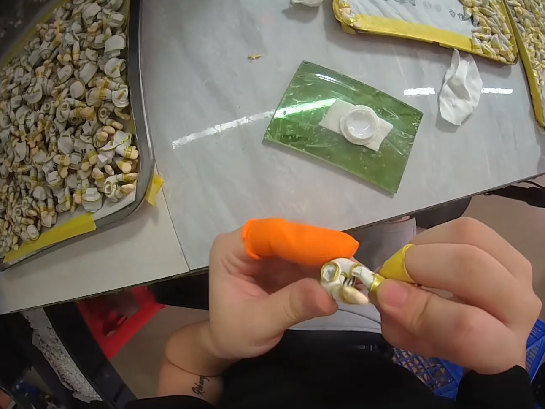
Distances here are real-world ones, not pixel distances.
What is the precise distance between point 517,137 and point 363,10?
19.8 cm

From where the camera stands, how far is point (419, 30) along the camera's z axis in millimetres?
157

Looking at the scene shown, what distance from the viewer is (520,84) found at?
0.519ft

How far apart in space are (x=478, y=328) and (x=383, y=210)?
0.458 feet

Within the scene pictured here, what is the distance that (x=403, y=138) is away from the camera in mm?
172

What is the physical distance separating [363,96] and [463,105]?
0.305 feet

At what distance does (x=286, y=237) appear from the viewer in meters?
0.12

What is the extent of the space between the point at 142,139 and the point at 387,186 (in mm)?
182

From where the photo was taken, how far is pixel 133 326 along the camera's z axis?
785 millimetres

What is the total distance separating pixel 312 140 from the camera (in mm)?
177

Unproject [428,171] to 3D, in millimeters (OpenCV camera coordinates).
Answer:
(123, -28, 180)

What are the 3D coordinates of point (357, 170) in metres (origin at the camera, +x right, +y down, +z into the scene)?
(0.061, -0.025, 0.179)

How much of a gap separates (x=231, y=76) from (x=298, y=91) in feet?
0.17

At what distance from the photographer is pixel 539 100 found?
147mm

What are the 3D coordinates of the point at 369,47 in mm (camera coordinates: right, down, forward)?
(69, -125, 166)

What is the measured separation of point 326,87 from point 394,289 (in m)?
0.14

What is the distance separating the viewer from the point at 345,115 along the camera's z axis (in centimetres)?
16.8

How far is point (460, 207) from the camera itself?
0.87m
